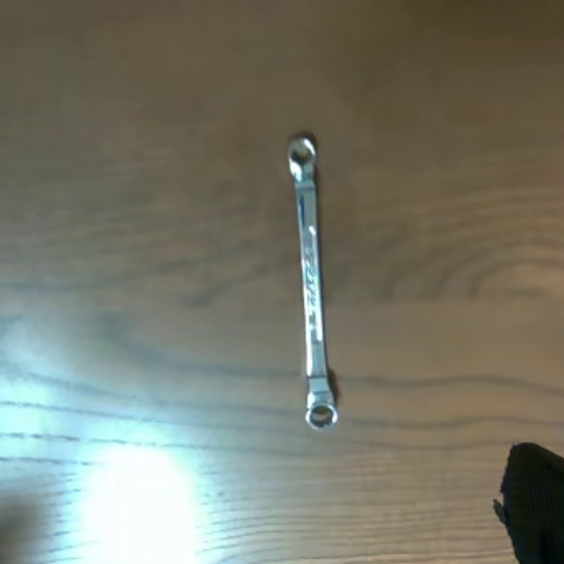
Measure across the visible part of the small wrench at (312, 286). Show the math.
Physical size ~ 16.8 cm
Endpoints: (302, 135), (322, 429)
Size in the image = sqrt((322 - 302)**2 + (429 - 135)**2) = 295 px
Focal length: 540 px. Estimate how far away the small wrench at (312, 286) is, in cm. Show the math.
Depth = focal length * physical size / size in the image = 540 * 16.8 / 295 = 30.8 cm
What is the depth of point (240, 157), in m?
0.296
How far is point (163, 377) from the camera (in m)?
0.317
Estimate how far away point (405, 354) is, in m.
0.317
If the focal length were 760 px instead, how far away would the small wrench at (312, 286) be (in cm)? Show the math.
Depth = focal length * physical size / size in the image = 760 * 16.8 / 295 = 43.3 cm
